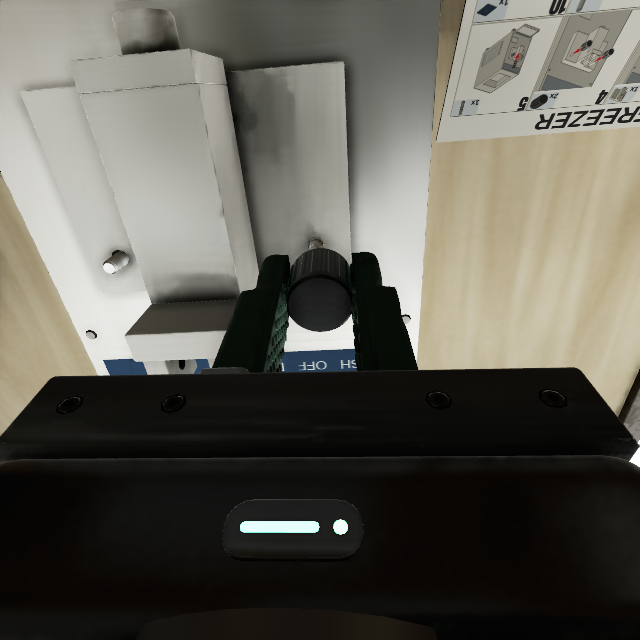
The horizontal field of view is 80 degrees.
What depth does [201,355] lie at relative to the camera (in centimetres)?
16.1

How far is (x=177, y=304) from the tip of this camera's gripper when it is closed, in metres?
0.070

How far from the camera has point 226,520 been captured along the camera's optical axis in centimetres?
5.3

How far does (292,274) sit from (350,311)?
28 mm

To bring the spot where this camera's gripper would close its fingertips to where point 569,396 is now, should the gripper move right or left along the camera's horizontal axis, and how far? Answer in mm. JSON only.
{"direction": "right", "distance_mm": 46}

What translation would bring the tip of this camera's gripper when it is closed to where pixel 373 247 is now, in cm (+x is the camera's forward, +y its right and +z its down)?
(6.7, 3.2, -2.4)

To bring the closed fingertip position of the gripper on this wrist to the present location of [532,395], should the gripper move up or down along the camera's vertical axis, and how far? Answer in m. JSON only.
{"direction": "down", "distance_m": 0.034}

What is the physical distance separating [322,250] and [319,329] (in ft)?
0.106

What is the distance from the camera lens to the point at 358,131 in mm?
198

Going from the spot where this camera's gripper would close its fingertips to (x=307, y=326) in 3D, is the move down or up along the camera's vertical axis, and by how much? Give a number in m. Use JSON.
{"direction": "down", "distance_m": 0.022}

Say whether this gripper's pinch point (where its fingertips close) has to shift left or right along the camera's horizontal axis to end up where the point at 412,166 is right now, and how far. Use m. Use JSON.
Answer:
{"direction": "right", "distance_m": 0.050}

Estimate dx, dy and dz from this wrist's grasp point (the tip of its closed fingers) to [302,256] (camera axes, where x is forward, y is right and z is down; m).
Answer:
(-0.008, -0.008, -0.006)

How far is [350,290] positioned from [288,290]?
23 mm

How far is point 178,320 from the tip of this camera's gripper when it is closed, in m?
0.065

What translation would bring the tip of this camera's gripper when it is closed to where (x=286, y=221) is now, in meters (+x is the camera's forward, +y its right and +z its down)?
(0.040, -0.018, -0.033)

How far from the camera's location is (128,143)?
14.5 cm

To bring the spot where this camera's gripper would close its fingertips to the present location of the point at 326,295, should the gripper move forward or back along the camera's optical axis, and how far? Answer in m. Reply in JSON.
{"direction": "back", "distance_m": 0.021}

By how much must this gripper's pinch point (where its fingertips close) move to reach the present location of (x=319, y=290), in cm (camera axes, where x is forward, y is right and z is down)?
(-2.2, -0.1, 0.9)

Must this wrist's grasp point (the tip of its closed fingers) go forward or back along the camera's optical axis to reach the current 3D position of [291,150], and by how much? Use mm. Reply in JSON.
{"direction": "forward", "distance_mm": 22}

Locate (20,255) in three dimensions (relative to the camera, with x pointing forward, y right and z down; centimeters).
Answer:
(76.1, -60.0, -12.9)
